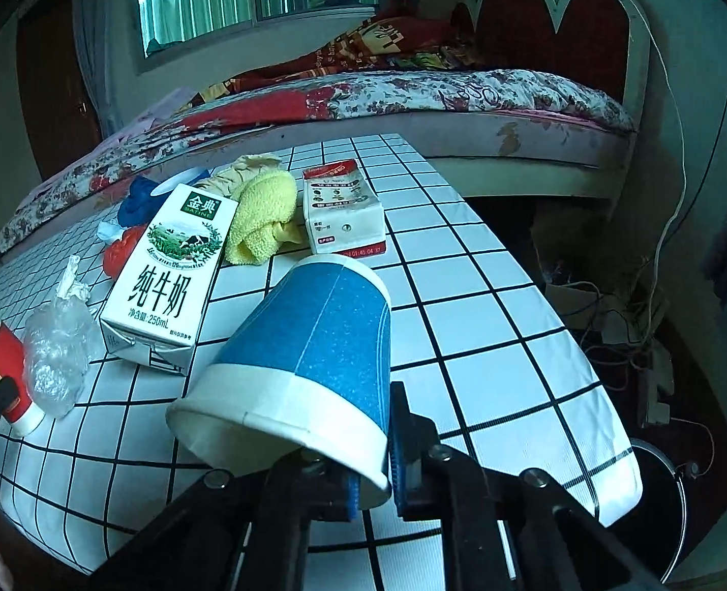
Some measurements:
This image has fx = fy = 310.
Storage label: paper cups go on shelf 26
1. Estimate the extra distance from the camera to the checked table at (511, 369) compared with the blue cup at (307, 364). Round it. Use a full sentence.
The offset in depth of the checked table at (511, 369) relative to the blue cup at (307, 364) is 5 cm.
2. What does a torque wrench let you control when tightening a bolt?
The amount of torque applied
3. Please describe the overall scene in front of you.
You are in a bedroom, holding a blue and white paper cup in your gripper over a table with a white checked cover. On the table are a milk carton, a small red and white box, a yellow cloth and some other small items. Behind the table is a bed with floral bedding, and cables hang down the wall on the right.
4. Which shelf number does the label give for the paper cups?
Shelf 26
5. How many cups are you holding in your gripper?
One
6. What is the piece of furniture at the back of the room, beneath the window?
A bed
